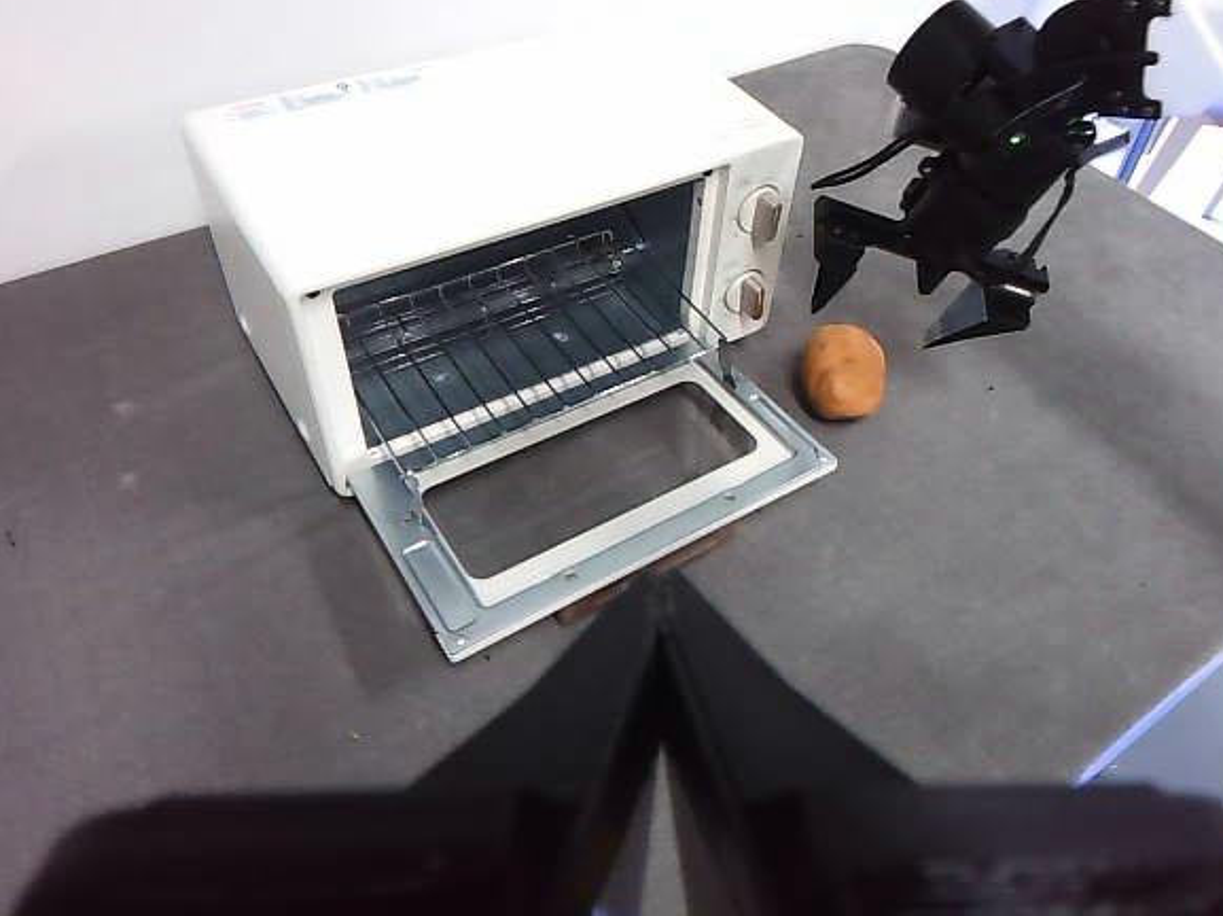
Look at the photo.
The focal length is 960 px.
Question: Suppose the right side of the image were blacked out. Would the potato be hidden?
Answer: yes

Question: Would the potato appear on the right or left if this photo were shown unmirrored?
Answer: right

